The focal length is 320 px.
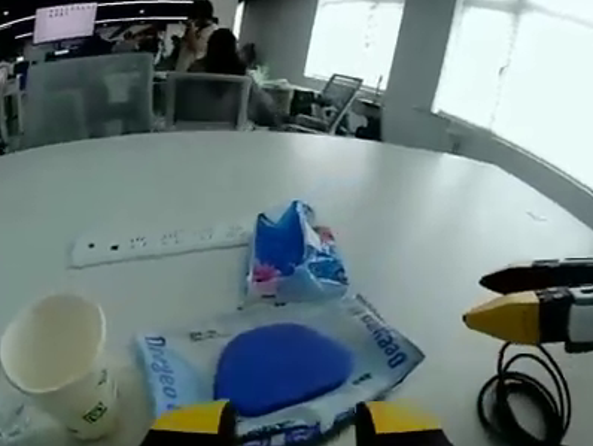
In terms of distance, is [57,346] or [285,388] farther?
[285,388]

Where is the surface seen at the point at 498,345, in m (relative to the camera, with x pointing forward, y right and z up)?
(0.286, 0.230, -0.133)

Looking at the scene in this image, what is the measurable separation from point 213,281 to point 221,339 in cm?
9.4

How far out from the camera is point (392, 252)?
0.43m

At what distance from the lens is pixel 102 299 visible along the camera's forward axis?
27.4 cm

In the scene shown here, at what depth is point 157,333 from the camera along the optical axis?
0.749ft

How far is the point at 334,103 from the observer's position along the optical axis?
9.580 ft

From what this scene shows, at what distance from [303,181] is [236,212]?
0.19 m

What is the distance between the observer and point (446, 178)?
0.84 metres

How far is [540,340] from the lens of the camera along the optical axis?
0.13 metres

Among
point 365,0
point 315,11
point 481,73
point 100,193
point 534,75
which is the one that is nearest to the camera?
point 100,193

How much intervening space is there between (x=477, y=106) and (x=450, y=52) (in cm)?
63.0

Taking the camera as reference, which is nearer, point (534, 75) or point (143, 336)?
point (143, 336)

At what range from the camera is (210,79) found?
4.855 ft

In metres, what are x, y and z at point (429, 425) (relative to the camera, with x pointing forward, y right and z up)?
(0.078, 0.042, -0.063)

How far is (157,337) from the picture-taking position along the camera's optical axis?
224mm

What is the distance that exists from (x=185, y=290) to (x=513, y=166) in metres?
2.48

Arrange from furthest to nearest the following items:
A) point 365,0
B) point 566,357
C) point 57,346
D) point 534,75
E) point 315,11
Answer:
point 315,11 → point 365,0 → point 534,75 → point 566,357 → point 57,346

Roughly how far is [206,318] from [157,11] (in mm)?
6270

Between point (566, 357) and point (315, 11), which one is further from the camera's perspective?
point (315, 11)

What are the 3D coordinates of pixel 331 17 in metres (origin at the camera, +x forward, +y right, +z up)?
(3.901, 0.472, 3.029)

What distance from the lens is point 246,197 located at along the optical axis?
51.7 centimetres

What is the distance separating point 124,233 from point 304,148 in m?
0.57
